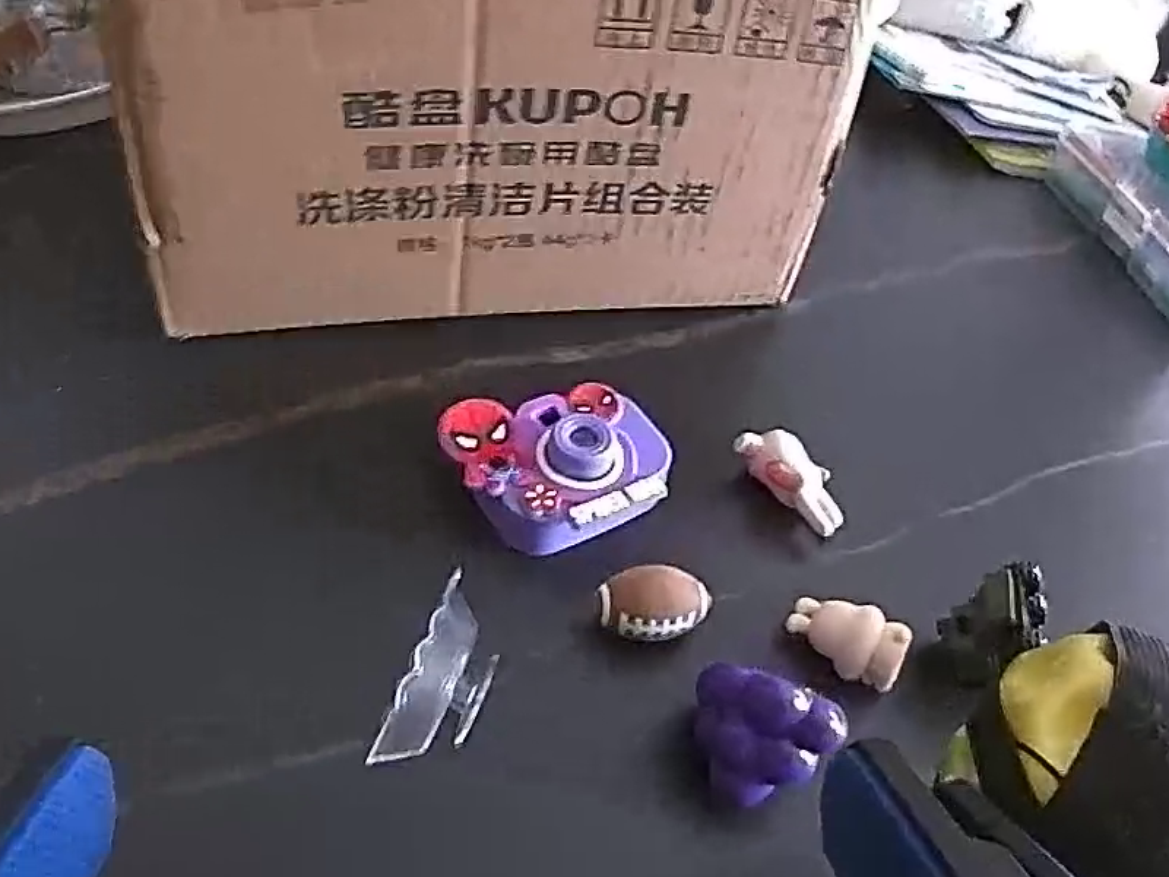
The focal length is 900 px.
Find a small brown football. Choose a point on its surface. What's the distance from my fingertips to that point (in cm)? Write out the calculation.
Where the fingertips would meet: pixel (460, 725), depth ≈ 13.1 cm
Small brown football: pixel (655, 604), depth ≈ 23.1 cm
Forward = object depth - fingertip depth = 23.1 - 13.1 = 10.0 cm
Right of the fingertips ≈ 5.1 cm
Down from the fingertips ≈ -0.5 cm
Distance = sqrt(forward^2 + right^2 + down^2) = sqrt(10.0^2 + 5.1^2 + (-0.5)^2) = 11.2 cm
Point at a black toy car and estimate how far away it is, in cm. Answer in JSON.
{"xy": [995, 619], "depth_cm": 21.1}
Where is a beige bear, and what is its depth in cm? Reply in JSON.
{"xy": [852, 640], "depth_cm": 22.7}
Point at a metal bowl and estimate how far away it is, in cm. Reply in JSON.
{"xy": [24, 60], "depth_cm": 39.3}
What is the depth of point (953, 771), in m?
0.137
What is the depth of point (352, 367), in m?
0.306
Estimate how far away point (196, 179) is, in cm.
25.5
